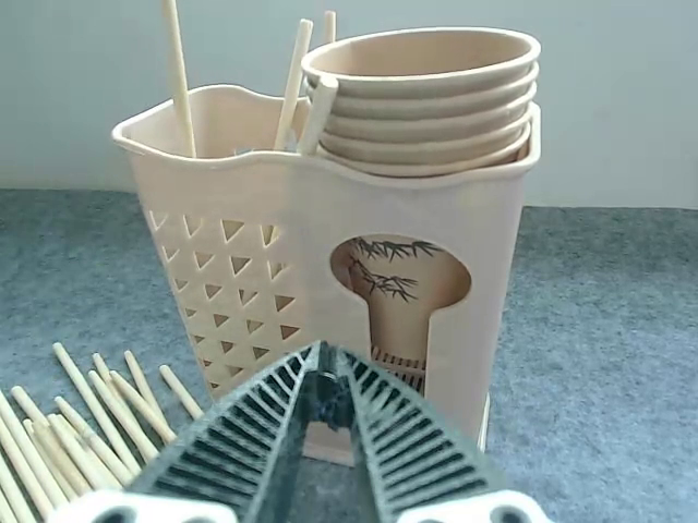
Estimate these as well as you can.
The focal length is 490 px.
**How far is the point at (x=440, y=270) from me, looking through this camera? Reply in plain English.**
Relative to the camera, the point at (x=440, y=270) sits at a depth of 0.167m.

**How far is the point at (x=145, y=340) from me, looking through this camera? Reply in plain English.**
Relative to the camera, the point at (x=145, y=340) sits at a depth of 0.320m.

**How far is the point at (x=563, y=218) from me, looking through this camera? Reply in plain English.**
Relative to the camera, the point at (x=563, y=218) sits at a depth of 0.436m.

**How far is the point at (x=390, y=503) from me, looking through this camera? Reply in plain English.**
Relative to the camera, the point at (x=390, y=503) sits at a depth of 0.080m.

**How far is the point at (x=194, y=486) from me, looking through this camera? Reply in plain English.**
Relative to the camera, the point at (x=194, y=486) sits at a depth of 0.083m.

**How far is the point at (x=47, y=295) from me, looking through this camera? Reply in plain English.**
Relative to the camera, the point at (x=47, y=295) sits at a depth of 0.367m.

